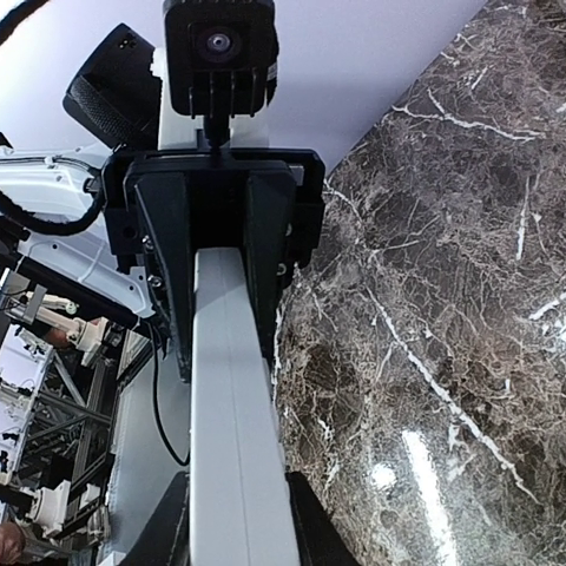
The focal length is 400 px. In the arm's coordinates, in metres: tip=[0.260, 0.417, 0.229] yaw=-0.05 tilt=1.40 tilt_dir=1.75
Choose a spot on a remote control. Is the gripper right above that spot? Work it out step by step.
Remote control: pixel (229, 401)
Where the gripper would land: (514, 524)
Error right in the picture ≈ 0.011 m, ignoring height (the point only appears left of the landing spot because of the viewpoint)
Error up in the picture ≈ 0.017 m
Picture right, in the arm's axes = (cos(yaw), sin(yaw)) = (cos(-0.05), sin(-0.05)) = (0.999, -0.050)
Picture up, in the arm's axes = (-sin(yaw), cos(yaw)) = (0.050, 0.999)
Move = error right × picture right + error up × picture up = 0.011 × (0.999, -0.050) + 0.017 × (0.050, 0.999) = (0.012, 0.016) m
New position = tip + move = (0.260, 0.417) + (0.012, 0.016) = (0.272, 0.433) m
Distance to move = √(0.012² + 0.016²) = 0.02000 m
Lined up (within 0.02 m)? 0.02000 ≥ 0.02, so no
